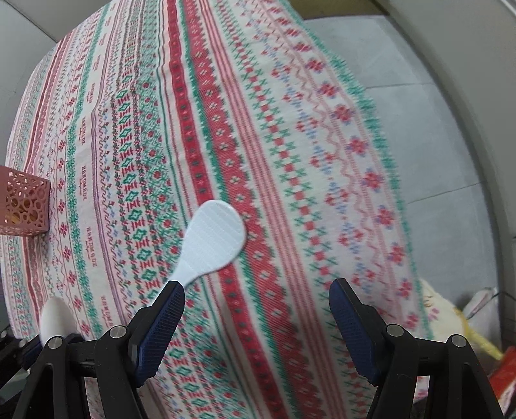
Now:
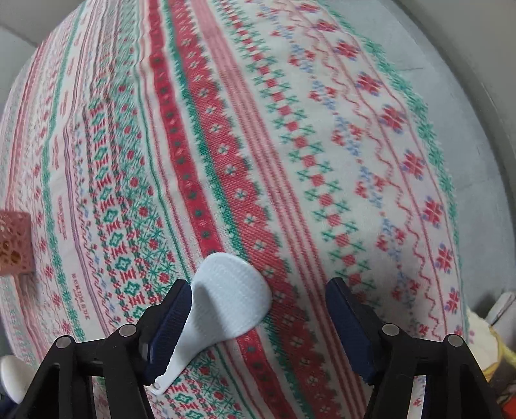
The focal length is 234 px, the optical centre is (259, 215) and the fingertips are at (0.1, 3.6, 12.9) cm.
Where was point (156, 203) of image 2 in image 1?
[168, 168]
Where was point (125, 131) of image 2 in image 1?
[147, 117]
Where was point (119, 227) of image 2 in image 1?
[136, 186]
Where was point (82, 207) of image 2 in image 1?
[104, 173]
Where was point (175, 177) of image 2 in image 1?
[184, 150]
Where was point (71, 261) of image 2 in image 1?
[87, 217]
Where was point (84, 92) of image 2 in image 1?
[111, 85]
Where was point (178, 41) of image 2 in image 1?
[192, 53]
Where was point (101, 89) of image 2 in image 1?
[127, 84]
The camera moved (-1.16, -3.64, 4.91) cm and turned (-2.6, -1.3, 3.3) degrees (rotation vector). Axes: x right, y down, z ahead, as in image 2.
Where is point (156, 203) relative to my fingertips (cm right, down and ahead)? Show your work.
In image 1: (168, 168)
Lens distortion: too large to triangulate
Depth by eye: about 13.6 cm
Right of the camera: about -6.4 cm
Down from the camera: about -0.8 cm
Offset = (right, down, depth) - fingertips = (-6.4, -0.8, 13.6) - (0.1, 3.6, 12.9) = (-6.5, -4.4, 0.7) cm
If I closed now, would that point be between the fingertips? no
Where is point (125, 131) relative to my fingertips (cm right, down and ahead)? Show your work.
In image 1: (147, 117)
Lens distortion: too large to triangulate
Depth by eye: about 14.4 cm
Right of the camera: about -9.8 cm
Down from the camera: about -6.2 cm
Offset = (right, down, depth) - fingertips = (-9.8, -6.2, 14.4) - (0.1, 3.6, 12.9) = (-9.9, -9.8, 1.5) cm
If I closed now, would that point be between the fingertips? no
